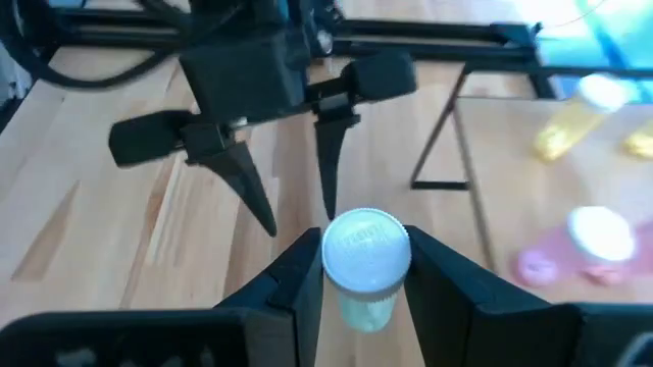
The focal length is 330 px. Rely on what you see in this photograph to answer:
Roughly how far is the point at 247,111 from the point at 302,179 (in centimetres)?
21.9

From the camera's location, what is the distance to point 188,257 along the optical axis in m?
0.34

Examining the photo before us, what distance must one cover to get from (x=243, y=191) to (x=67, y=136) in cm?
34.8

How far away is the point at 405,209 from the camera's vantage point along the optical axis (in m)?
0.38

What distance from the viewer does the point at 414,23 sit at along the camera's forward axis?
529mm

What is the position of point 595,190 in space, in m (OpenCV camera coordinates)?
(0.187, 0.005, 0.233)

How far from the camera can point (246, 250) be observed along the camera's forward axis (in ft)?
1.15

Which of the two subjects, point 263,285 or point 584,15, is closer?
point 263,285

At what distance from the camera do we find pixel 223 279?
334 millimetres

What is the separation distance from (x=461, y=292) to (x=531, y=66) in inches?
22.02

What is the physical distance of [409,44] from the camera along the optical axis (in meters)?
0.52

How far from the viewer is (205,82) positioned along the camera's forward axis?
172 millimetres

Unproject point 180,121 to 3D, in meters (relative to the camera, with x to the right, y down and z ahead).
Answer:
(-0.095, -0.039, 0.204)

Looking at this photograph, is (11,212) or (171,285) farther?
(11,212)

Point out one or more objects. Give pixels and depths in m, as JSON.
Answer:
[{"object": "green bottle", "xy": [364, 262], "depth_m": 0.094}]

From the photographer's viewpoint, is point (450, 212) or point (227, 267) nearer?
point (227, 267)

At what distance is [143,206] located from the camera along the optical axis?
1.216 feet

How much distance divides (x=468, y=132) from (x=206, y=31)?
19.5cm
